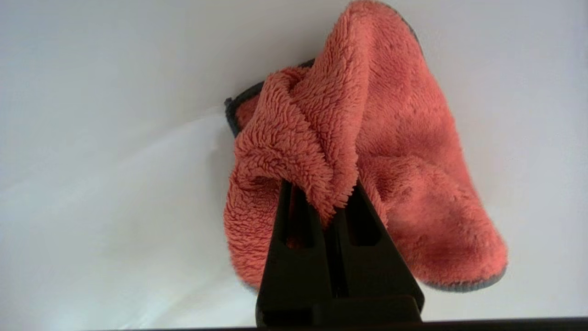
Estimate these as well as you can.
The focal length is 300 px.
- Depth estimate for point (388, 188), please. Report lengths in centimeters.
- Looks like 14.1 cm.
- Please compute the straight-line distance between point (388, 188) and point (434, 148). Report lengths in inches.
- Just about 1.8 in.
